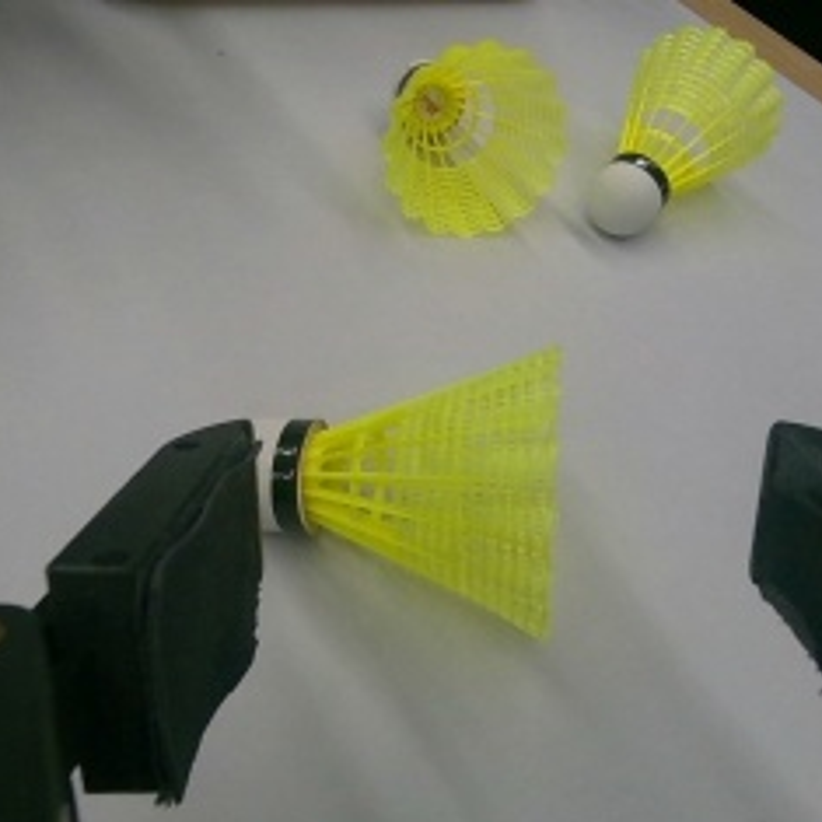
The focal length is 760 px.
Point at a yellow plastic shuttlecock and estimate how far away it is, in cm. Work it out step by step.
Position in the image: (704, 113)
Edges: (637, 78), (706, 183)
Size in pixels = √((706 − 637)² + (183 − 78)²) = 126 px
True size ≈ 5.0 cm
Distance from the camera = focal length × true size ÷ size in pixels = 760 × 5.0 ÷ 126 = 30.2 cm
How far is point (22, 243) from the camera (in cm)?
22.7
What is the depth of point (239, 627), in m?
0.09
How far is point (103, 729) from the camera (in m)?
0.07
